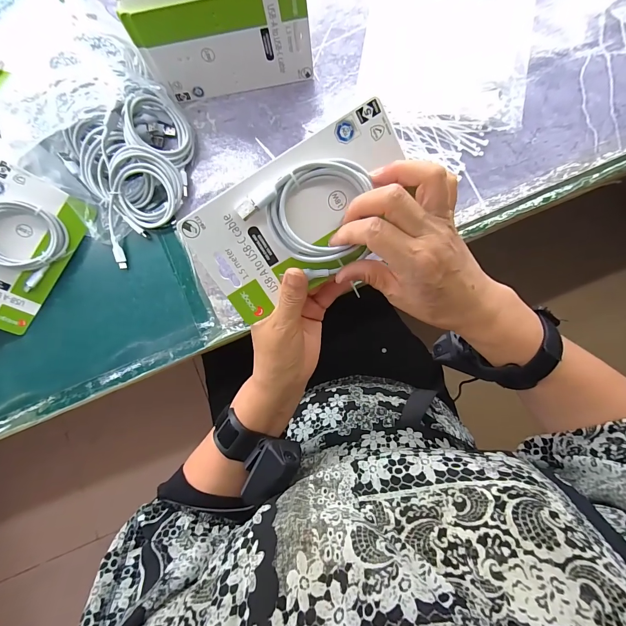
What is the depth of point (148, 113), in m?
0.380
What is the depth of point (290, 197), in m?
0.244
